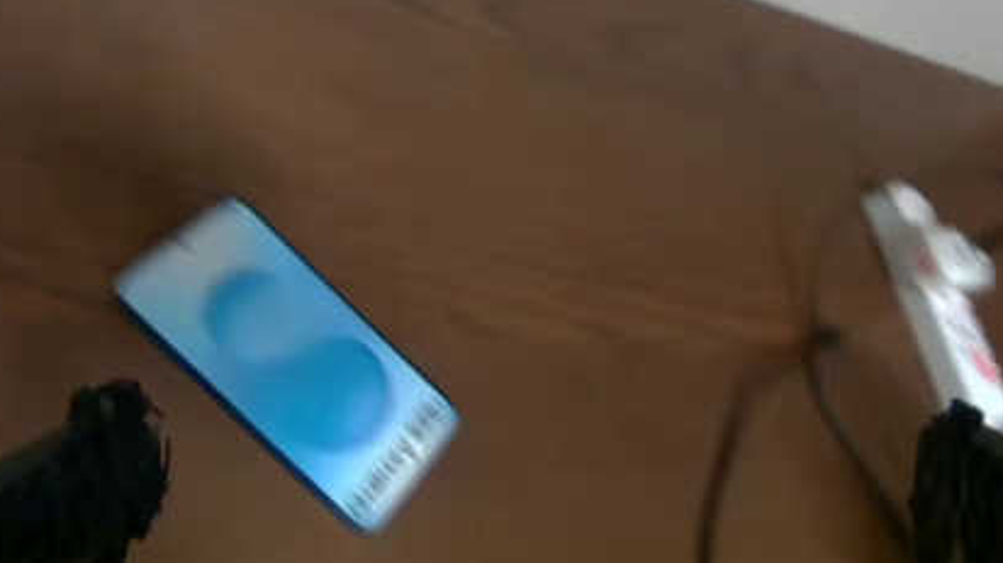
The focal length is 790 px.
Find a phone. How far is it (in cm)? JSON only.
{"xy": [222, 291], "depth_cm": 36.5}
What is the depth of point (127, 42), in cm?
41.0
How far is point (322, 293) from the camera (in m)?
0.39
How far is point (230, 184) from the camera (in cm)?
40.2
